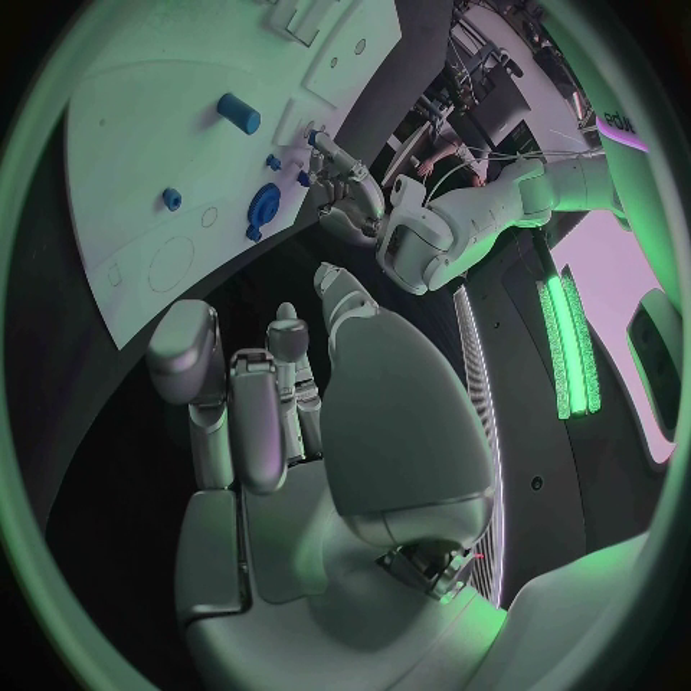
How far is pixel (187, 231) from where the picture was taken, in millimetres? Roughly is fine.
About 160 millimetres.
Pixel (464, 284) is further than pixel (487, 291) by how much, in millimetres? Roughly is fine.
About 544 millimetres.
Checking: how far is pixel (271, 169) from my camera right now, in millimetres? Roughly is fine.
About 219 millimetres.
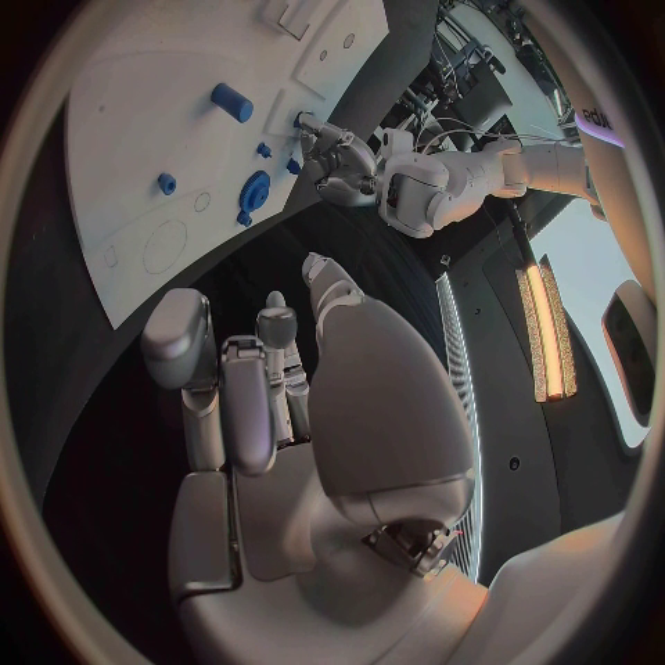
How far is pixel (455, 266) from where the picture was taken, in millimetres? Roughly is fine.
About 2462 millimetres.
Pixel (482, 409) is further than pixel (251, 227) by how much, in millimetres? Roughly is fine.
About 814 millimetres.
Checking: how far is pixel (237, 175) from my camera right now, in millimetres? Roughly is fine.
About 201 millimetres.
